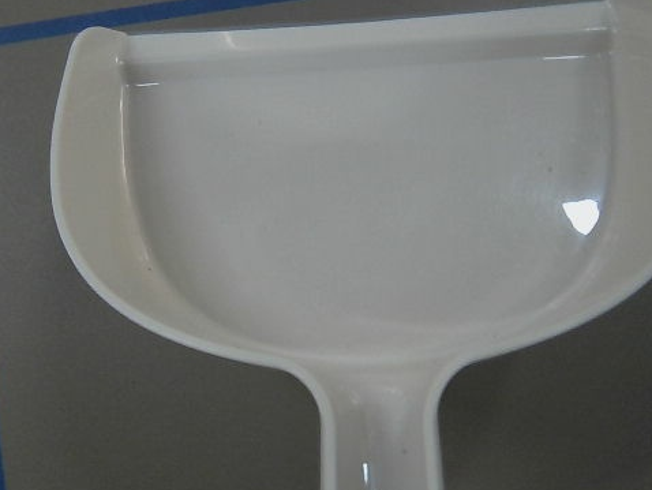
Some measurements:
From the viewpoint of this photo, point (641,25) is 27 centimetres away.
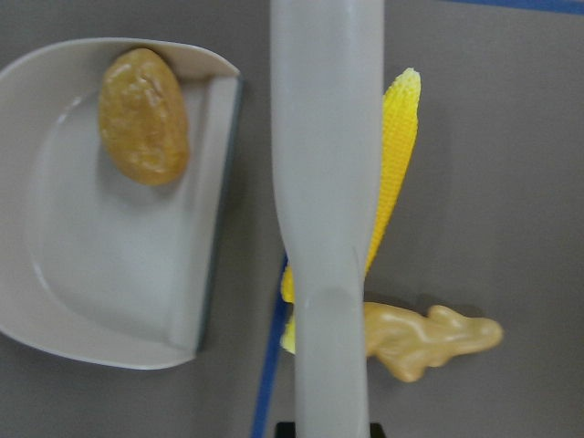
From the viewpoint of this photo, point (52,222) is 33 centimetres away.
